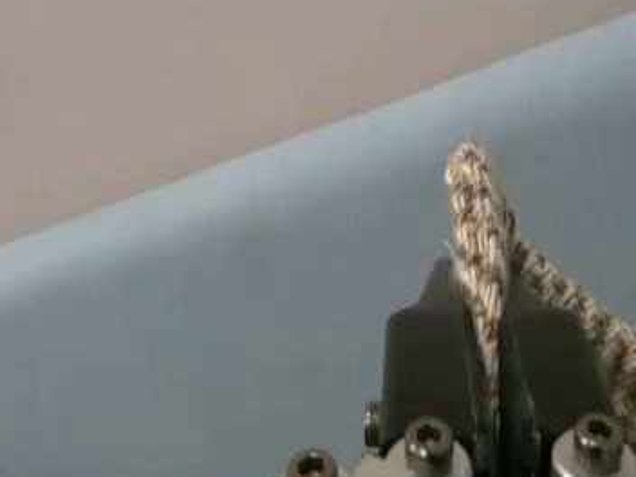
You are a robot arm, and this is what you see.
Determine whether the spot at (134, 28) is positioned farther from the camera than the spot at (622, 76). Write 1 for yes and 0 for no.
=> 1
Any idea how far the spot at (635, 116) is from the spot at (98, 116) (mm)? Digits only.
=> 606
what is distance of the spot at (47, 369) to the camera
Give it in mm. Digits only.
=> 717
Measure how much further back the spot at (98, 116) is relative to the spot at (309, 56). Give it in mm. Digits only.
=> 108
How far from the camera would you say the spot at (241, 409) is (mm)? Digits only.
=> 636
